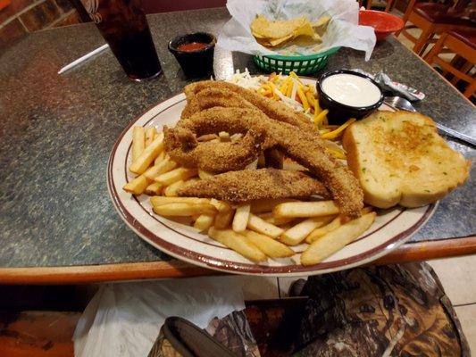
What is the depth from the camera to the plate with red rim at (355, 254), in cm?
25.2
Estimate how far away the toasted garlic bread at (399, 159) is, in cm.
30.3
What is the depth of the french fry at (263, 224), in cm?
25.6
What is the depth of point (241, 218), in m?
0.250
